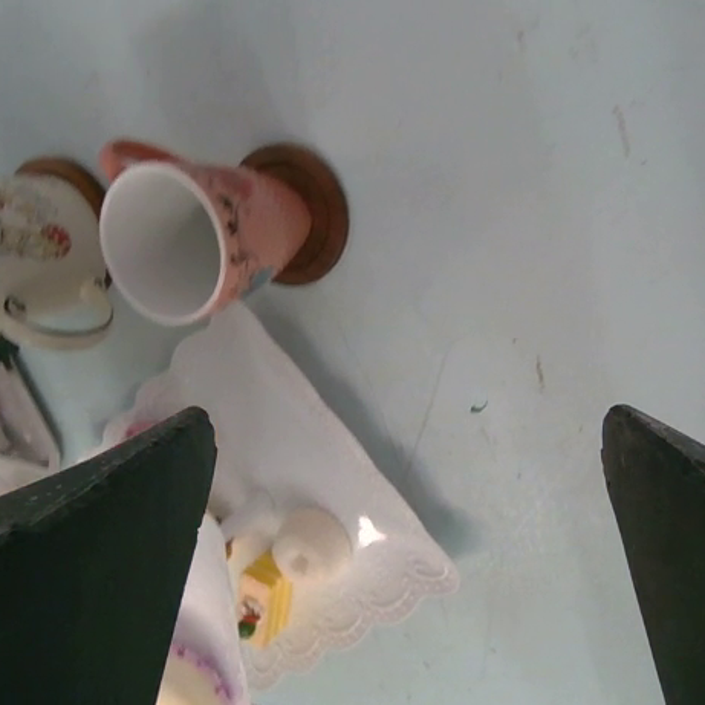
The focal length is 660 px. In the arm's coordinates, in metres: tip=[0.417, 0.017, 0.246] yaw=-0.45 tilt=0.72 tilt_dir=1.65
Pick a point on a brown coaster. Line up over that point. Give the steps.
Brown coaster: at (286, 162)
Going straight down, the gripper lands at: (586, 258)
Gap right in the image: about -0.183 m
Gap up in the image: about 0.052 m
Image right, in the arm's axes = (cos(yaw), sin(yaw)) = (cos(-0.45), sin(-0.45)) = (0.900, -0.435)
Image up, in the arm's axes = (-sin(yaw), cos(yaw)) = (0.435, 0.900)
Move = gap right * image right + gap up * image up = -0.183 * (0.900, -0.435) + 0.052 * (0.435, 0.900) = (-0.142, 0.126) m
New position = tip + move = (0.417, 0.017) + (-0.142, 0.126) = (0.275, 0.143) m
Distance to move = sqrt((-0.142)^2 + 0.126^2) = 0.190 m
Lined up to begin with (within 0.02 m)? 0.190 >= 0.02, so no
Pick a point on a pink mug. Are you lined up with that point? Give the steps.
Pink mug: at (205, 201)
Going straight down, the gripper lands at: (586, 258)
Gap right in the image: about -0.159 m
Gap up in the image: about 0.037 m
Image right, in the arm's axes = (cos(yaw), sin(yaw)) = (cos(-0.45), sin(-0.45)) = (0.900, -0.435)
Image up, in the arm's axes = (-sin(yaw), cos(yaw)) = (0.435, 0.900)
Move = gap right * image right + gap up * image up = -0.159 * (0.900, -0.435) + 0.037 * (0.435, 0.900) = (-0.127, 0.102) m
New position = tip + move = (0.417, 0.017) + (-0.127, 0.102) = (0.290, 0.119) m
Distance to move = sqrt((-0.127)^2 + 0.102^2) = 0.163 m
Lined up (within 0.02 m)? 0.163 >= 0.02, so no
